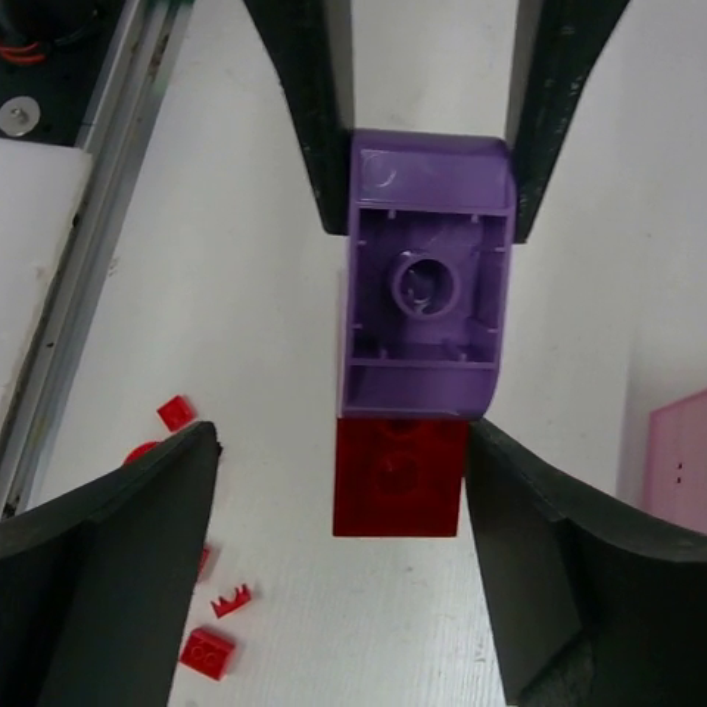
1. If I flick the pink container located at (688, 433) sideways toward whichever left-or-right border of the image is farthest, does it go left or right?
left
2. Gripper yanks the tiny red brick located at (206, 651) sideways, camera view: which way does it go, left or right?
right
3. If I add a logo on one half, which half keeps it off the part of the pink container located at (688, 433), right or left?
left
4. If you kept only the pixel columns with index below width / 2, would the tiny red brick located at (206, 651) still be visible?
yes
